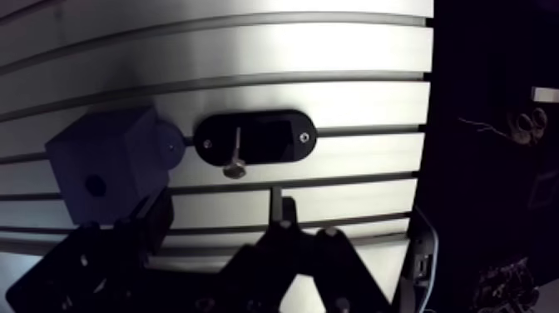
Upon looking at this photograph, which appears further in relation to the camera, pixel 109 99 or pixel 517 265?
pixel 517 265

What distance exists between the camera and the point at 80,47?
234 millimetres

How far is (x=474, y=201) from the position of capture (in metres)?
1.539

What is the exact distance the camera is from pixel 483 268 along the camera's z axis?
1.764 m

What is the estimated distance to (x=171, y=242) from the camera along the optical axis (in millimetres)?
329

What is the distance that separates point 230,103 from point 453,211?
5.508 feet

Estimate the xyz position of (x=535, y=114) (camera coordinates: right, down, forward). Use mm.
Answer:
(1309, -257, 1204)

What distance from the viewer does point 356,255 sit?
0.111 m

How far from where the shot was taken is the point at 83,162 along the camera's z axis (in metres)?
0.202

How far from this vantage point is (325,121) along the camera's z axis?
0.273m

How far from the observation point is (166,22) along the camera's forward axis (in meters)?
0.227

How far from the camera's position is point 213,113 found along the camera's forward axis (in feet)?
0.871

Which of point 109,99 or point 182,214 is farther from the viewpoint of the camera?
point 182,214

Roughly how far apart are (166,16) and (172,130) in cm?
9.7

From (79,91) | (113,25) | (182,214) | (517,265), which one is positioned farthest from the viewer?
(517,265)

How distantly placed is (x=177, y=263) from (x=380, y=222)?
0.740 ft

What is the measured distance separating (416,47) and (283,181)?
176mm

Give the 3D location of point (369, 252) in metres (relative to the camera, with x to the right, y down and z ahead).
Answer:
(0.101, 0.095, 0.328)

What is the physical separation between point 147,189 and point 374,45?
0.217m

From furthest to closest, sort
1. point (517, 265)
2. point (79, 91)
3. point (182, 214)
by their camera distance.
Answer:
1. point (517, 265)
2. point (182, 214)
3. point (79, 91)

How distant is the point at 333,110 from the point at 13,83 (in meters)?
0.319

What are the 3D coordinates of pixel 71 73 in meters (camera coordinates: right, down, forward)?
(-0.186, -0.083, 0.238)

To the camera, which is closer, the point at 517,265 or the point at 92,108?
the point at 92,108
